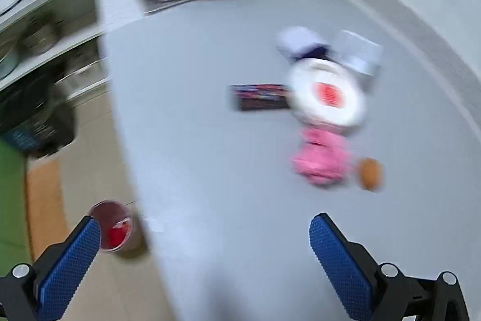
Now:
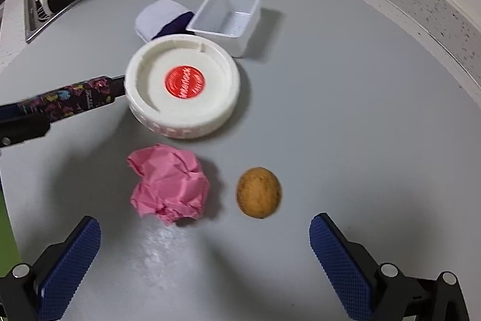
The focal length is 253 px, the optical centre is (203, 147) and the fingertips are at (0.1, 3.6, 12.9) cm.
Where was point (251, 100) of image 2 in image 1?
[366, 119]
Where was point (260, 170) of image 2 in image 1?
[375, 161]
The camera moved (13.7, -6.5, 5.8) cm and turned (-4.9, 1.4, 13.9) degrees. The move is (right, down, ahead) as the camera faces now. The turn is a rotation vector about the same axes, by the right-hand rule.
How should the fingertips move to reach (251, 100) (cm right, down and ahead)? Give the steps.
Match in image 1: (366, 119)
Lens distortion: too large to triangulate
Depth by eye ≈ 21.0 cm
Right of the camera ≈ 4.1 cm
Down from the camera ≈ -4.0 cm
From the fingertips = (right, down, depth) - fingertips = (4.1, -4.0, 21.0) - (0.1, 3.6, 12.9) = (4.0, -7.6, 8.1) cm
If I closed now, would that point be between the fingertips? no
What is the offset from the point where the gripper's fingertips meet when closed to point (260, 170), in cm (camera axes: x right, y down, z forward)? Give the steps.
Match in image 1: (375, 161)
Lens distortion: too large to triangulate
Depth by eye ≈ 17.8 cm
Right of the camera = (x - centre x) · depth / focal length = (260 - 203) · 17.8 / 253 = 4.0 cm
Down from the camera = (y - centre y) · depth / focal length = (170 - 147) · 17.8 / 253 = 1.6 cm
From the fingertips = (right, down, depth) - fingertips = (4.0, 1.6, 17.8) - (0.1, 3.6, 12.9) = (3.9, -2.0, 4.9) cm
If I closed now, would that point be between the fingertips? no
